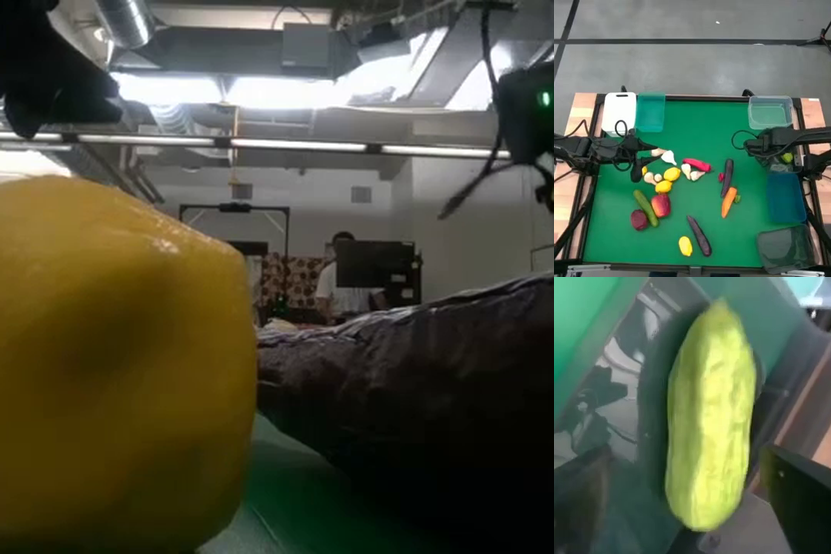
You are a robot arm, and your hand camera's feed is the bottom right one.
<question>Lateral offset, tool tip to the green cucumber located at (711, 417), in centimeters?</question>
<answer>1.4 cm to the right</answer>
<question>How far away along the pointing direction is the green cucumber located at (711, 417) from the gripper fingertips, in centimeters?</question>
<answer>3.1 cm</answer>
